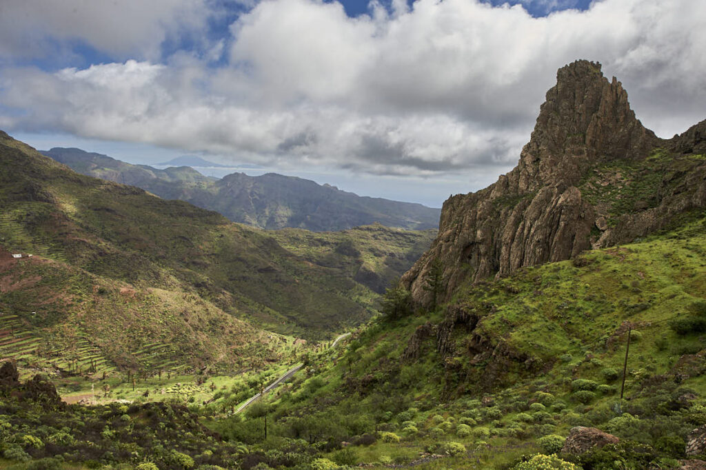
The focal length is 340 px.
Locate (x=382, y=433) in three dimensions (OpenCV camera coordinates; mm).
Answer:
(3301, 21817, 37219)

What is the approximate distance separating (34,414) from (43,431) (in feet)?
17.7

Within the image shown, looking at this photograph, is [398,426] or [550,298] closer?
[398,426]

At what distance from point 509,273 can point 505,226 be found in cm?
1574

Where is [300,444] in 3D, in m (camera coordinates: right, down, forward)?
(-5.82, 23.09, 37.31)

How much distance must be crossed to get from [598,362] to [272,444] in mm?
37187

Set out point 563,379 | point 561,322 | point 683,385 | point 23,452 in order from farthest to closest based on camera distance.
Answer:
1. point 561,322
2. point 563,379
3. point 683,385
4. point 23,452

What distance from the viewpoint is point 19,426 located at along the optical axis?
26.7 m

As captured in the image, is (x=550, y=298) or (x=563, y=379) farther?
(x=550, y=298)

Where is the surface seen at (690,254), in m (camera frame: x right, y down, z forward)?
(44.97, 2.62, 45.06)

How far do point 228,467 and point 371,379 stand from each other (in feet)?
117

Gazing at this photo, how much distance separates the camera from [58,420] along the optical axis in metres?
30.2

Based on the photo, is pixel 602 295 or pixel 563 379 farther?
pixel 602 295

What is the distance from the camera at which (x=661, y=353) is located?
33.2 meters

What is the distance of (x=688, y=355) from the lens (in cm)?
3002

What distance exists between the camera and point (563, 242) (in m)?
65.8

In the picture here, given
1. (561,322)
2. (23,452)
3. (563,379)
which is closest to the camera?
(23,452)

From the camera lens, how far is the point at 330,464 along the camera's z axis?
28.1 m

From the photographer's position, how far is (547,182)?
77.7m

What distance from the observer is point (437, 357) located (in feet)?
184

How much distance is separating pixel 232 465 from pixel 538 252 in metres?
63.4

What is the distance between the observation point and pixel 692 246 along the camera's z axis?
46.5 meters

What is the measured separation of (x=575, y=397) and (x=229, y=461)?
106 feet
